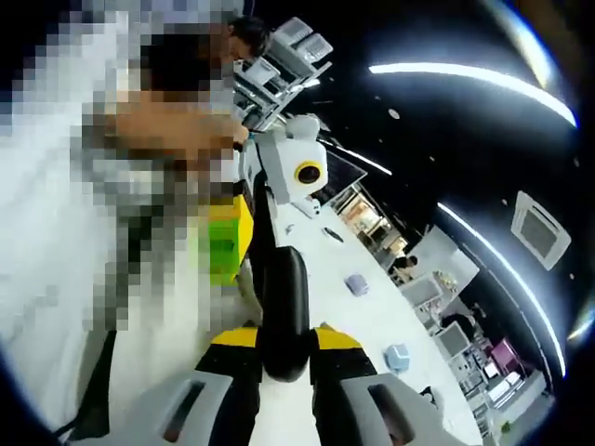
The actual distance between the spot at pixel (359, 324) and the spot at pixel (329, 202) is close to 49.8 centimeters.
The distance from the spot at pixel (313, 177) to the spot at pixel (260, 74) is 206.1 centimeters.
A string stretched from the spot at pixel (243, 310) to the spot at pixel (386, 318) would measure 42.4 centimeters.
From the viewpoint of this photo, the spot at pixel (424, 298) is 143.5 centimeters away.
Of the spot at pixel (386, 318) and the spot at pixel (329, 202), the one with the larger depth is the spot at pixel (329, 202).
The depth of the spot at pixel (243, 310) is 15.6 centimeters.
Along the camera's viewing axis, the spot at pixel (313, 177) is 19.7 centimeters out.
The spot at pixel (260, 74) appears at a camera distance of 148.9 centimeters.
